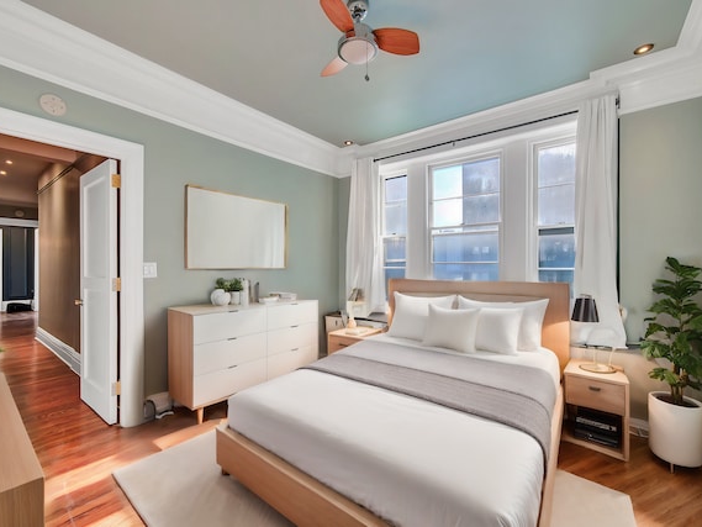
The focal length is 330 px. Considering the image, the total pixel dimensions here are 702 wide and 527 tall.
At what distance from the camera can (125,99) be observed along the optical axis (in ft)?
8.10

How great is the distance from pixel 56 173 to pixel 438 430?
5500 millimetres

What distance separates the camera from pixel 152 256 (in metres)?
2.69

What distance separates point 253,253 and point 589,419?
3236 millimetres

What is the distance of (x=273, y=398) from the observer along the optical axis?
1782mm

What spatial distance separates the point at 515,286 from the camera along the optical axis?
10.3 ft

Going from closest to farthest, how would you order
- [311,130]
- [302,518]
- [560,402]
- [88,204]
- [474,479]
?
[474,479] → [302,518] → [560,402] → [88,204] → [311,130]

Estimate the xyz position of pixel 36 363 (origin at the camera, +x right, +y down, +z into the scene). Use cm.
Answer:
(-392, 124, 394)

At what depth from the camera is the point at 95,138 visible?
2318mm

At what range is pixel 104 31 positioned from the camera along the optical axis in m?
2.09

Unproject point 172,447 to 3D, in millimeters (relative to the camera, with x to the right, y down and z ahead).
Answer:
(-1275, 1305, 2290)

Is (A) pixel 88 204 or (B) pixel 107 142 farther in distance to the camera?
(A) pixel 88 204

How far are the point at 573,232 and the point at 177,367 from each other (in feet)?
12.0

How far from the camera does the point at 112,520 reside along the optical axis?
64.3 inches

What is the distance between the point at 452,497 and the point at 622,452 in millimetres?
2007

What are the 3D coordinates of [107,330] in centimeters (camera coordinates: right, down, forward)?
(-194, 53, 255)

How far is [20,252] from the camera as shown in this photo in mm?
8020

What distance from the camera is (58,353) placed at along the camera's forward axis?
14.0 feet

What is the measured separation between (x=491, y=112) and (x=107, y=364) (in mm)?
4093

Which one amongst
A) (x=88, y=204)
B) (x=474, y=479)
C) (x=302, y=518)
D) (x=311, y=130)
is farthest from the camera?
(x=311, y=130)

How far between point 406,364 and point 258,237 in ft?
6.95

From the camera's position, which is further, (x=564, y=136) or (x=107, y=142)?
(x=564, y=136)

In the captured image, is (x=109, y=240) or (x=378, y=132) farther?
(x=378, y=132)
